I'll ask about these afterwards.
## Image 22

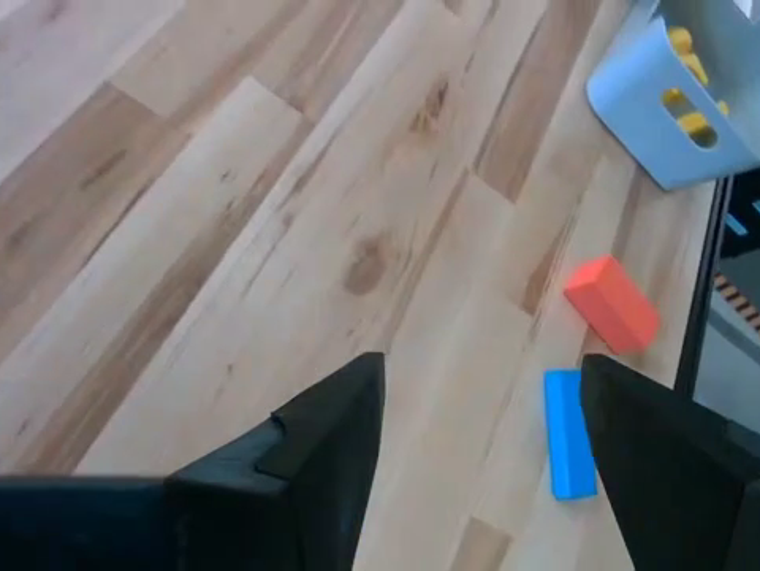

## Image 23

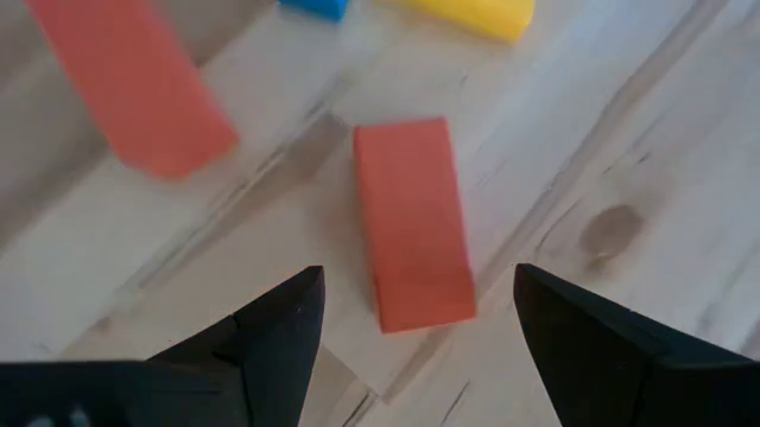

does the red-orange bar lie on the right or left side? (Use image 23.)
Left.
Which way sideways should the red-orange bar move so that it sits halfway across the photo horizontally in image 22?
Left.
